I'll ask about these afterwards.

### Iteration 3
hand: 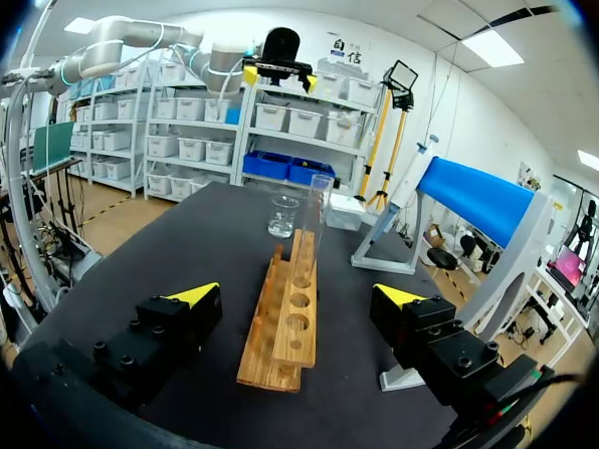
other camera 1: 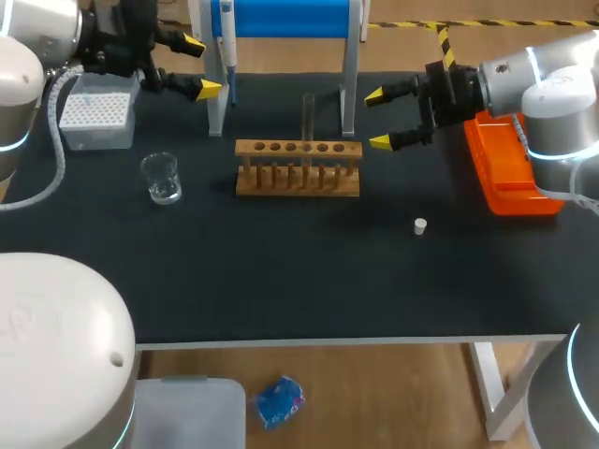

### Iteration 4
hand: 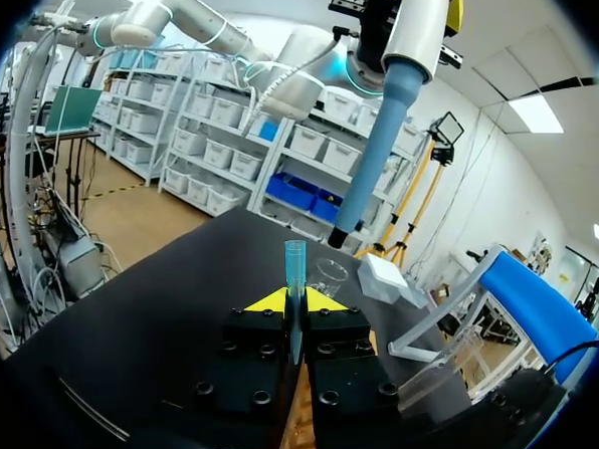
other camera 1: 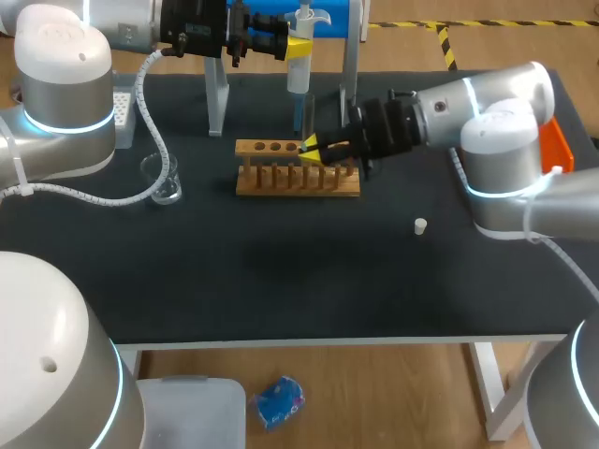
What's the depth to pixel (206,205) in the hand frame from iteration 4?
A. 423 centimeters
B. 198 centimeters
B
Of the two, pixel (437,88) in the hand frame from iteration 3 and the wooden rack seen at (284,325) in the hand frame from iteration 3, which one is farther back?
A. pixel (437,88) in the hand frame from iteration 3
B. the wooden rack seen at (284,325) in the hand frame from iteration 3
A
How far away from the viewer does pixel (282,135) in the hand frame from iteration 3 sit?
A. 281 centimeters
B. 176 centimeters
B
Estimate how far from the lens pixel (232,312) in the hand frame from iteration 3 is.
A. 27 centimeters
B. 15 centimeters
A
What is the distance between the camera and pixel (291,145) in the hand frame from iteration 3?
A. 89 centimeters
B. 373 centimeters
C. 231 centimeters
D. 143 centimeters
C
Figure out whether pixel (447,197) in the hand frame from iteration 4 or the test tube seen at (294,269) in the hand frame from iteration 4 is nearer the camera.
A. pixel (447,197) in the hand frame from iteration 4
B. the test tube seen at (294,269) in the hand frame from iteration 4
B
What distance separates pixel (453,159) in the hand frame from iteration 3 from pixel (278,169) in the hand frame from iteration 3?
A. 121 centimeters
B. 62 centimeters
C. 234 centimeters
C
